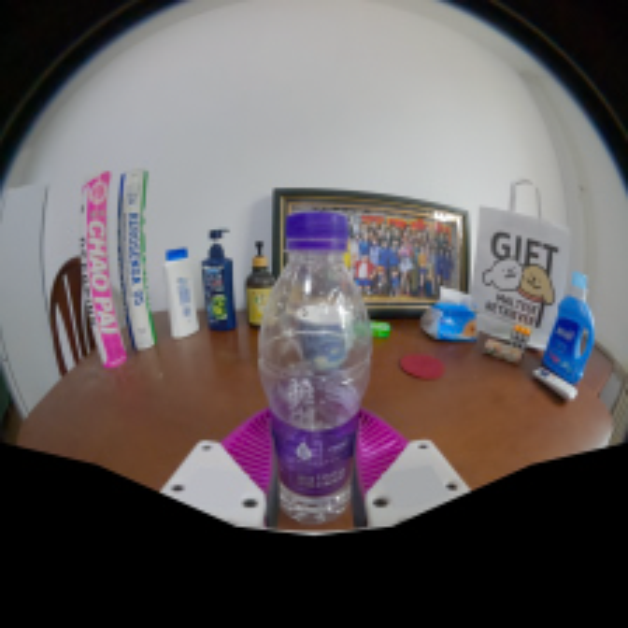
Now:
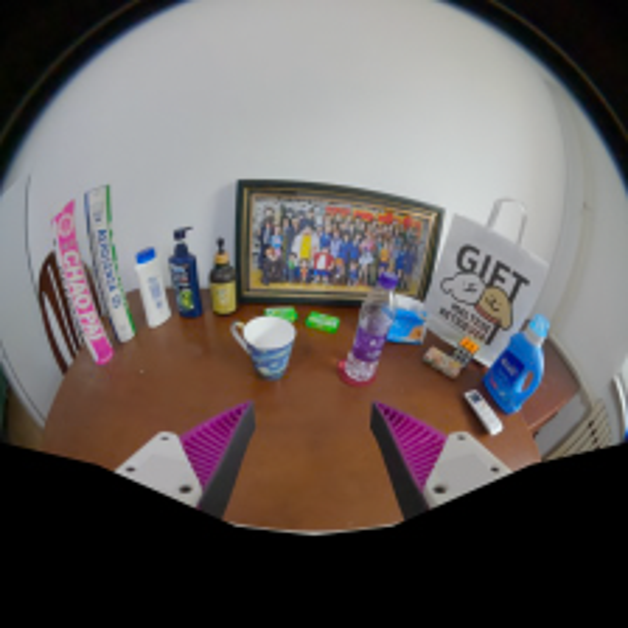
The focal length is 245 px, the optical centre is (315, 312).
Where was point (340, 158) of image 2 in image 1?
[367, 171]
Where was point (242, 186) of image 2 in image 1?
[278, 194]
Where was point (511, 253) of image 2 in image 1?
[537, 228]
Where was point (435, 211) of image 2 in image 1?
[460, 214]
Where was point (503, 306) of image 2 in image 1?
[543, 282]
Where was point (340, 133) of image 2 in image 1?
[364, 148]
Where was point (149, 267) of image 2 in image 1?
[180, 266]
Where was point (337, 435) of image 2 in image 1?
[424, 428]
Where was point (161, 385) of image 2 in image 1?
[184, 388]
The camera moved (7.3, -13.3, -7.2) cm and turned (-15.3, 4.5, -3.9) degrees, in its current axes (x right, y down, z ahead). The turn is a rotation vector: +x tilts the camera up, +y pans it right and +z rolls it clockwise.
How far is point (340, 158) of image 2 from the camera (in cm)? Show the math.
In image 1: (367, 171)
Lens distortion: too large to triangulate
Estimated depth ≈ 58.5 cm
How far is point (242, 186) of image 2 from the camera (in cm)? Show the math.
In image 1: (278, 194)
Lens distortion: too large to triangulate
Estimated depth ≈ 54.0 cm
